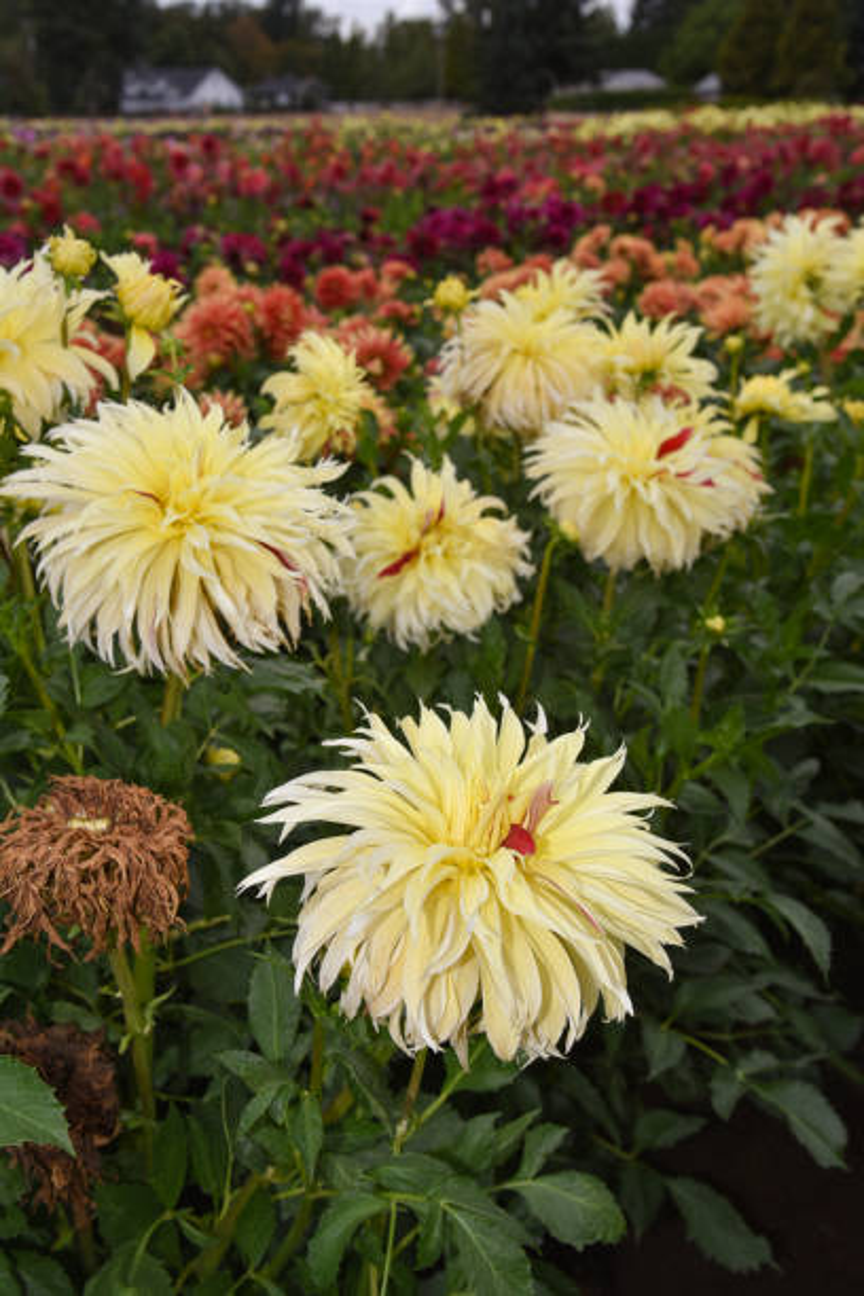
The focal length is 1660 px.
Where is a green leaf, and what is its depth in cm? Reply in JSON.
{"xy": [572, 1208], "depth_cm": 93.9}
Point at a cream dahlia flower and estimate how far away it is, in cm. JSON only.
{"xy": [477, 882], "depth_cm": 76.5}
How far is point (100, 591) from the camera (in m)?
0.916
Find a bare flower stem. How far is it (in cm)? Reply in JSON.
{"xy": [136, 1038], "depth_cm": 93.1}
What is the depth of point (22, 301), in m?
1.037
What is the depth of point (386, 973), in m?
0.756
